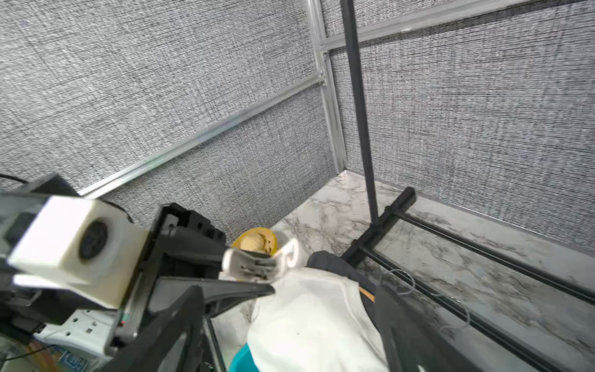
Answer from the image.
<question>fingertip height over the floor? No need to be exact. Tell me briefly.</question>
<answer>The tips are 44 centimeters up.</answer>
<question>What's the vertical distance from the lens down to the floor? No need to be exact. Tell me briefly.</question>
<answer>The camera is at 53 centimeters.</answer>
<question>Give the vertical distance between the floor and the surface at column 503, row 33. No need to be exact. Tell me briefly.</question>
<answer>It's 42 centimeters up.</answer>
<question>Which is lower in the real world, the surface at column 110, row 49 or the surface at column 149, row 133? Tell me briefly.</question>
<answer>The surface at column 149, row 133 is lower.</answer>
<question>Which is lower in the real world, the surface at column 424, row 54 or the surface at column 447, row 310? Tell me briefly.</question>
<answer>The surface at column 447, row 310 is lower.</answer>
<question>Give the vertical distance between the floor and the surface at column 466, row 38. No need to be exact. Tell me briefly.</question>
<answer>It's 42 centimeters up.</answer>
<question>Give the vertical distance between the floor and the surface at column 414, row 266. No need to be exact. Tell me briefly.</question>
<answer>It's 0 centimeters up.</answer>
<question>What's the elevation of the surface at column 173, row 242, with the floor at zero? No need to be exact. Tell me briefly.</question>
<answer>Its height is 44 centimeters.</answer>
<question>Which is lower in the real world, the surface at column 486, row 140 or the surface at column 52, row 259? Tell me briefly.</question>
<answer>It's the surface at column 486, row 140.</answer>
